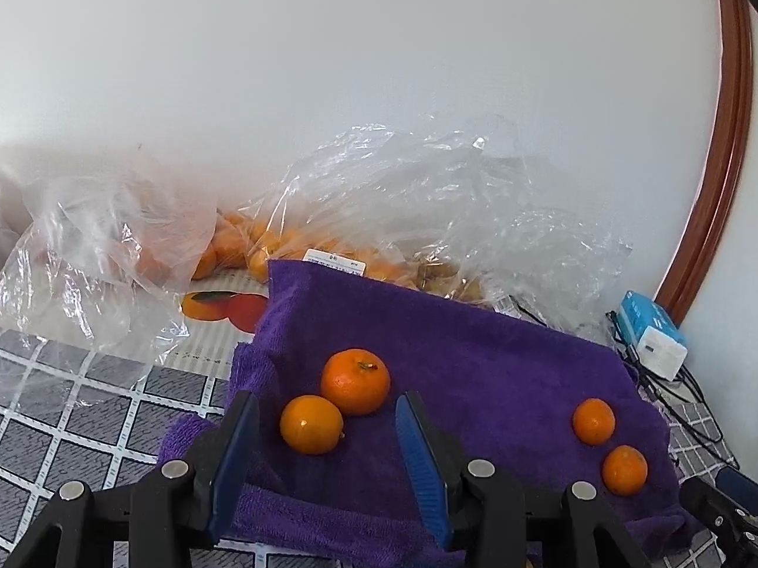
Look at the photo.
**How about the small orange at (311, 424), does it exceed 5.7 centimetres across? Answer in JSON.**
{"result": false}

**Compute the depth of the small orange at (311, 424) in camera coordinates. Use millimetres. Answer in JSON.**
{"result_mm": 180}

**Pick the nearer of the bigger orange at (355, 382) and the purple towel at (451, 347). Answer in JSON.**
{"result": "bigger orange"}

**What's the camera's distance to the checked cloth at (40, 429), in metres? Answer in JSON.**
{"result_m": 0.154}

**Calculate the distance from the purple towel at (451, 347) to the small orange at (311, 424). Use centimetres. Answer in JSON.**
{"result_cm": 16.3}

